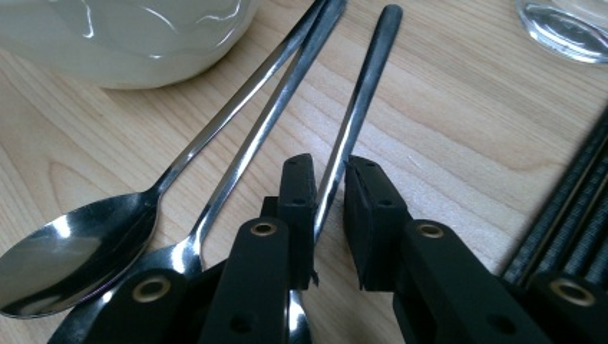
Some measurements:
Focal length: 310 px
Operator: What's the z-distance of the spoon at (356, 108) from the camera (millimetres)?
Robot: 128
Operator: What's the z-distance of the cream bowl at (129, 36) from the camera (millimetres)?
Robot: 95
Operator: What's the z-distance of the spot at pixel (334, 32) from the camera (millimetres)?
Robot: 146
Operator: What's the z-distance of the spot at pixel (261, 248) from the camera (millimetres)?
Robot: 64
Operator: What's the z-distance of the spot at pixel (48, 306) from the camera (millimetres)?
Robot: 89
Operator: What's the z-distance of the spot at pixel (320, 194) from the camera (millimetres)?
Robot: 104
